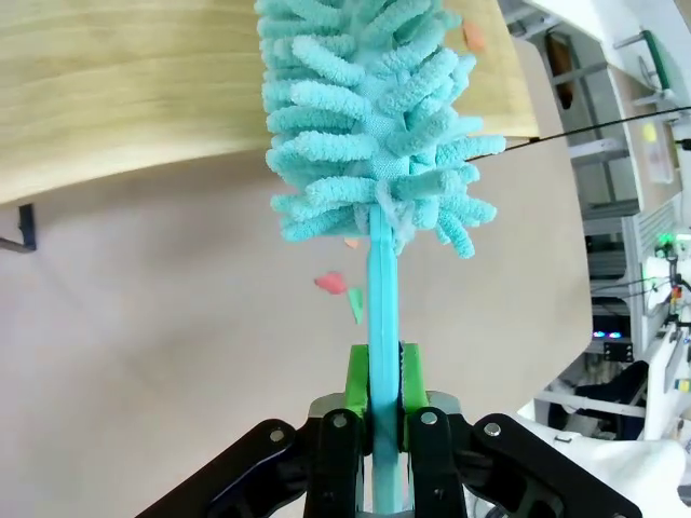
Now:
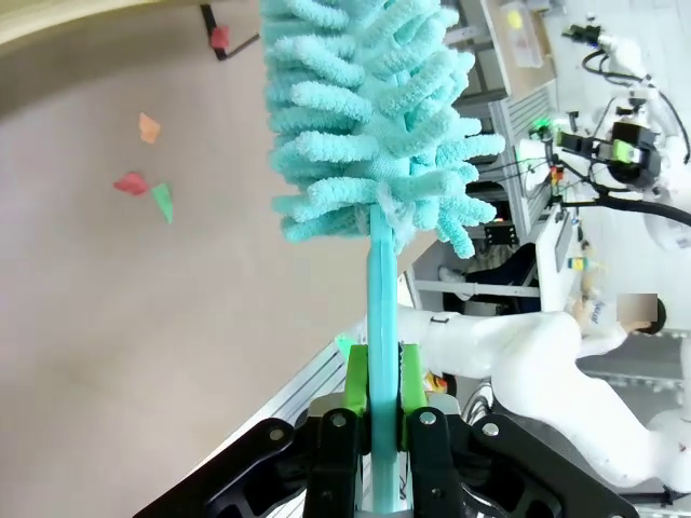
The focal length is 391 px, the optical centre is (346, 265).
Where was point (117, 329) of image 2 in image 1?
[293, 415]
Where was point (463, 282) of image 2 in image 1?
[573, 394]
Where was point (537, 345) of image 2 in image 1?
[648, 472]
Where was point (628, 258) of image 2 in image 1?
out of view
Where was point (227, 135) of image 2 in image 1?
[420, 250]
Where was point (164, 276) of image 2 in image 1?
[347, 374]
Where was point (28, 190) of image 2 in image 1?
[233, 271]
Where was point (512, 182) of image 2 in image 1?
[635, 300]
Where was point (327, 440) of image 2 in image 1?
on the gripper
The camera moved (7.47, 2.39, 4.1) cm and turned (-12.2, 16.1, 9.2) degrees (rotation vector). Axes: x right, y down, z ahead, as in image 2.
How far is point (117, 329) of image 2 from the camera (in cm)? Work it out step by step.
Same point in image 1: (293, 415)
Lens distortion: too large to triangulate
Estimated depth ~ 30.6 cm
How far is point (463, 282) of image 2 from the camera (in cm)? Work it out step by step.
Same point in image 1: (573, 394)
Lens distortion: too large to triangulate
Estimated depth ~ 217.2 cm
